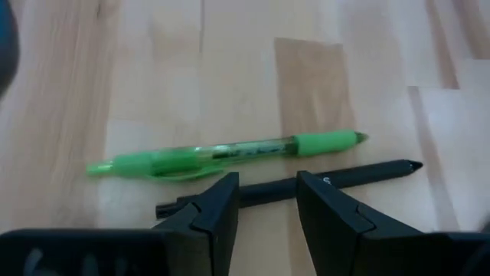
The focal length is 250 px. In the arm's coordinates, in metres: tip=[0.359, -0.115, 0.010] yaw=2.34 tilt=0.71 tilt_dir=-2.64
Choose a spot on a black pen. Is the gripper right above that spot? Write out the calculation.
Black pen: at (360, 172)
Where the gripper would land: (261, 188)
Gap right in the image ≈ 0.055 m
Gap up in the image ≈ 0.009 m
Image right, in the arm's axes = (cos(yaw), sin(yaw)) = (cos(2.34), sin(2.34)) = (-0.696, 0.718)
Image up, in the arm's axes = (-sin(yaw), cos(yaw)) = (-0.718, -0.696)
Move = gap right * image right + gap up * image up = 0.055 * (-0.696, 0.718) + 0.009 * (-0.718, -0.696) = (-0.045, 0.033) m
Target = tip + move = (0.359, -0.115) + (-0.045, 0.033) = (0.314, -0.082) m
Length of the move = sqrt((-0.045)^2 + 0.033^2) = 0.056 m
Lined up (within 0.02 m)? 0.056 >= 0.02, so no
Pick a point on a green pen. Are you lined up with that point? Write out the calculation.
Green pen: at (229, 153)
Where the gripper would land: (261, 188)
Gap right in the image ≈ -0.017 m
Gap up in the image ≈ 0.016 m
Image right, in the arm's axes = (cos(yaw), sin(yaw)) = (cos(2.34), sin(2.34)) = (-0.696, 0.718)
Image up, in the arm's axes = (-sin(yaw), cos(yaw)) = (-0.718, -0.696)
Move = gap right * image right + gap up * image up = -0.017 * (-0.696, 0.718) + 0.016 * (-0.718, -0.696) = (0.000, -0.023) m
Target = tip + move = (0.359, -0.115) + (0.000, -0.023) = (0.359, -0.138) m
Length of the move = sqrt(0.000^2 + (-0.023)^2) = 0.023 m
Lined up (within 0.02 m)? 0.023 >= 0.02, so no
